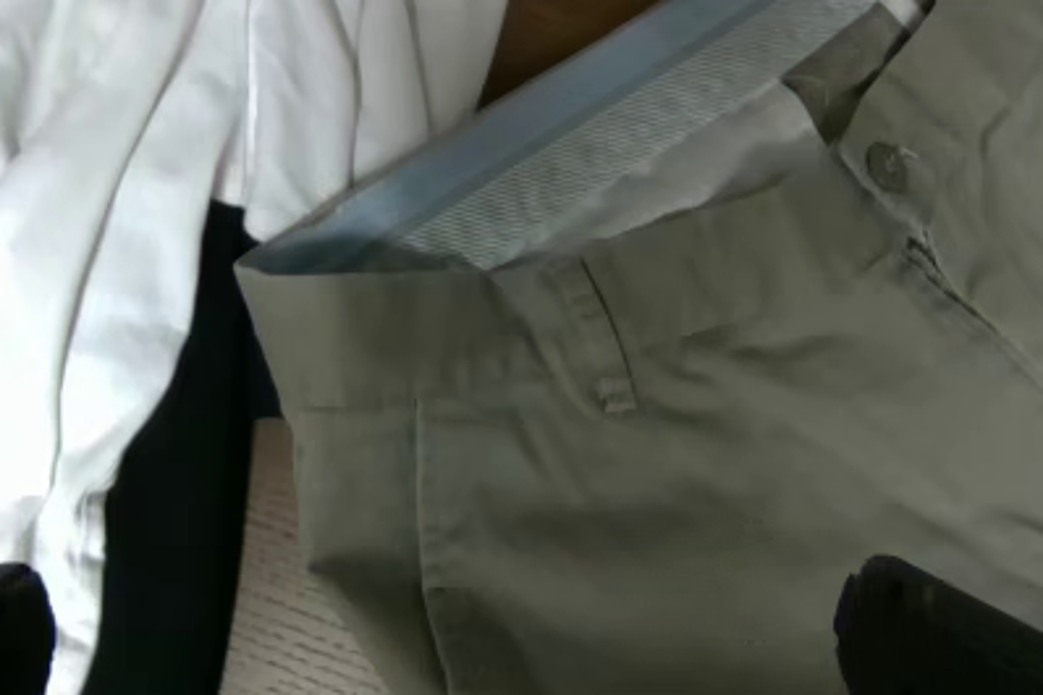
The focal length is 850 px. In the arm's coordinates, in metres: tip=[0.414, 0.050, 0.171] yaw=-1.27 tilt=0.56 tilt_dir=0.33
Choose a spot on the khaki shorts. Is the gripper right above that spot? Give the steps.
Khaki shorts: pixel (921, 357)
Where the gripper would land: (452, 468)
Gap right in the image: about 0.148 m
Gap up in the image: about 0.036 m
Image right, in the arm's axes = (cos(yaw), sin(yaw)) = (cos(-1.27), sin(-1.27)) = (0.296, -0.955)
Image up, in the arm's axes = (-sin(yaw), cos(yaw)) = (0.955, 0.296)
Move = gap right * image right + gap up * image up = 0.148 * (0.296, -0.955) + 0.036 * (0.955, 0.296) = (0.078, -0.131) m
New position = tip + move = (0.414, 0.050) + (0.078, -0.131) = (0.492, -0.081) m
Length of the move = sqrt(0.078^2 + (-0.131)^2) = 0.152 m
Lined up (within 0.02 m)? 0.152 >= 0.02, so no
